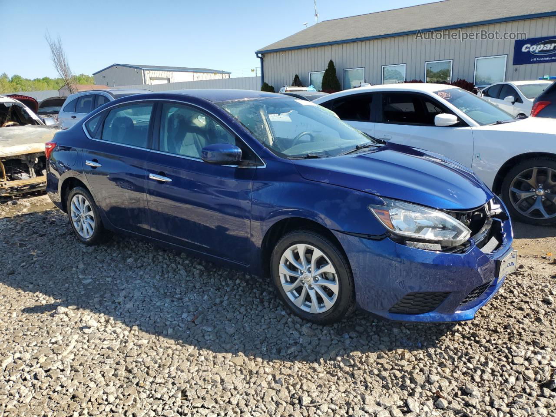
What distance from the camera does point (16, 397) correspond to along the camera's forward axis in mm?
2600

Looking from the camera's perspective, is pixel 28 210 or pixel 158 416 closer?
pixel 158 416

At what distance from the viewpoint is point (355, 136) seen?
13.5 feet

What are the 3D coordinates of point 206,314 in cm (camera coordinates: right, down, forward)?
(-56, 83, 345)

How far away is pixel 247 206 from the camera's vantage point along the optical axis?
330cm

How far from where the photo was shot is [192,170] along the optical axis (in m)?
3.61

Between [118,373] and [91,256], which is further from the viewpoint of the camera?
[91,256]

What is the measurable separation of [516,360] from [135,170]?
3355mm

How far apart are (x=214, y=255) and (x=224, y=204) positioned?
1.57 feet

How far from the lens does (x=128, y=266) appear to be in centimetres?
438

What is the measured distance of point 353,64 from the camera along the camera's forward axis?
69.6 feet

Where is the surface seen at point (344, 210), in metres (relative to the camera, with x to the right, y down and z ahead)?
(0.44, 0.01, 2.86)

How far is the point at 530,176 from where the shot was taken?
5.10 meters

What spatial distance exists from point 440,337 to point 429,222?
2.83 ft

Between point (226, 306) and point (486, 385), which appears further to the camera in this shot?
point (226, 306)

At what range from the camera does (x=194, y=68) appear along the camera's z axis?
53.8 m

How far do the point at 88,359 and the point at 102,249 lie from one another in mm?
2057

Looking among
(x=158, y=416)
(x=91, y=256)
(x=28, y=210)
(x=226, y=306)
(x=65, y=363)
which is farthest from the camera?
(x=28, y=210)

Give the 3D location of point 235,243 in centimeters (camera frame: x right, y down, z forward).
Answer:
(-34, 28, 346)

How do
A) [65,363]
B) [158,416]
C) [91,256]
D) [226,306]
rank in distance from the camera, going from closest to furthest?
[158,416], [65,363], [226,306], [91,256]

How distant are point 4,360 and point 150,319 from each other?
98 cm

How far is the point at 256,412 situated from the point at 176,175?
80.5 inches

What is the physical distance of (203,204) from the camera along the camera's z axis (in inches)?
140
